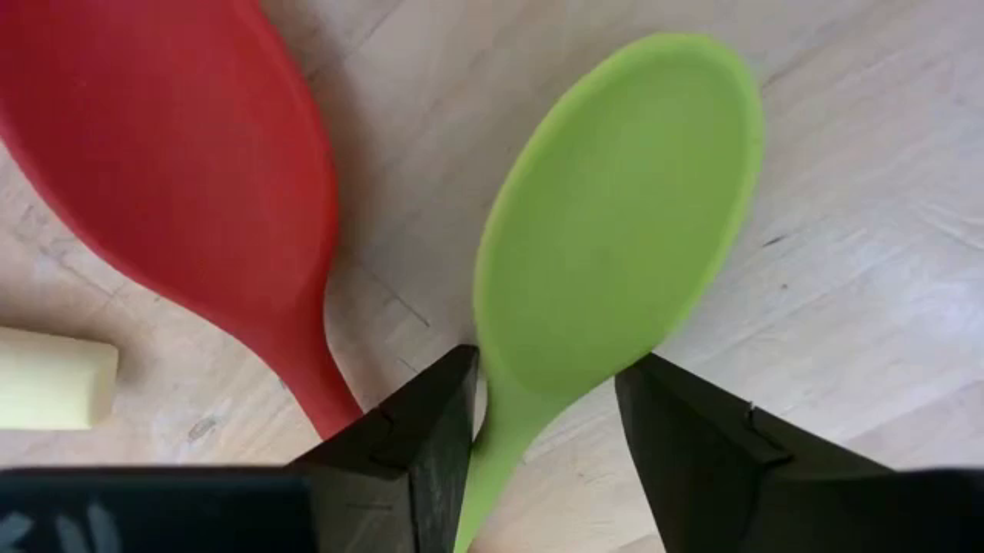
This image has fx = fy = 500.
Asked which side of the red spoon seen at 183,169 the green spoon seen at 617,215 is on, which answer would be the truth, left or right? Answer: Right
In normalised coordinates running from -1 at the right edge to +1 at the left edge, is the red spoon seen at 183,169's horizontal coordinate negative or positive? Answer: Positive
